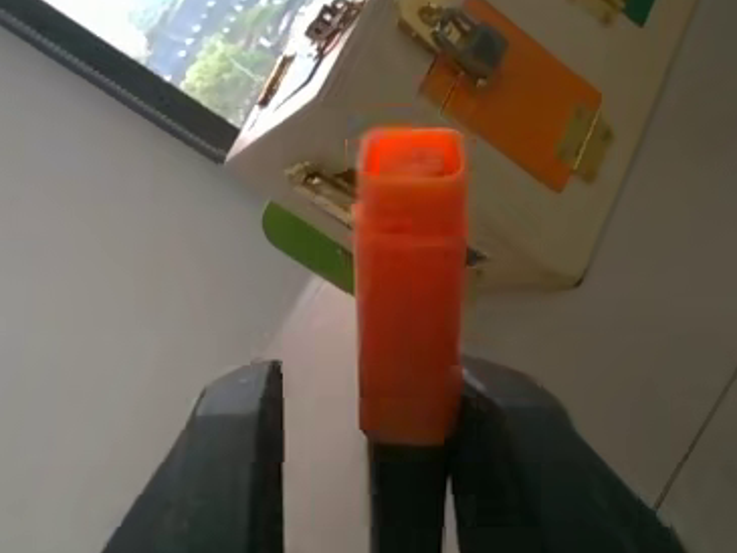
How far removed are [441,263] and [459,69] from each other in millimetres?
219

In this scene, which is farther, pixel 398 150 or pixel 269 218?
pixel 269 218

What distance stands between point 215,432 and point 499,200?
9.09 inches

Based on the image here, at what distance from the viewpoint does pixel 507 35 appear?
29.2cm

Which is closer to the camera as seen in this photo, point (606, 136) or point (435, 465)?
point (435, 465)

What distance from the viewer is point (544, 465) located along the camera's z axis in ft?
0.24

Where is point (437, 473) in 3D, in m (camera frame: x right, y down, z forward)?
(0.008, 0.022, 0.091)

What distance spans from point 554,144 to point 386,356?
0.768 ft

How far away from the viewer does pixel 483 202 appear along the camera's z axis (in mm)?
295

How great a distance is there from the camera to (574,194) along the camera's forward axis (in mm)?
305

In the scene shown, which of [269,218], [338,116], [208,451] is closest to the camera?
[208,451]

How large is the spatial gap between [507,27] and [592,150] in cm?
5.6

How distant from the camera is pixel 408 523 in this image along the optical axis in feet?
0.31

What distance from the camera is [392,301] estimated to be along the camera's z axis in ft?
0.27

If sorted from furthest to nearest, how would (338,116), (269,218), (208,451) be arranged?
(269,218), (338,116), (208,451)

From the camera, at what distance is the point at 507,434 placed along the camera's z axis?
0.08 metres

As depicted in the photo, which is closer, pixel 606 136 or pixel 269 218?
pixel 606 136

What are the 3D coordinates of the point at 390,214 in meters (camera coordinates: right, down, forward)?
(0.002, -0.006, 0.080)

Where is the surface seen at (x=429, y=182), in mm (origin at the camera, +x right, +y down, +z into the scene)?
(6, -9, 79)

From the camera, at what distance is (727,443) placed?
203mm

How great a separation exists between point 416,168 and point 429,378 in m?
0.02

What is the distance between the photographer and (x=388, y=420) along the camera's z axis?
0.09 m

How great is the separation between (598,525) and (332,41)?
0.811ft
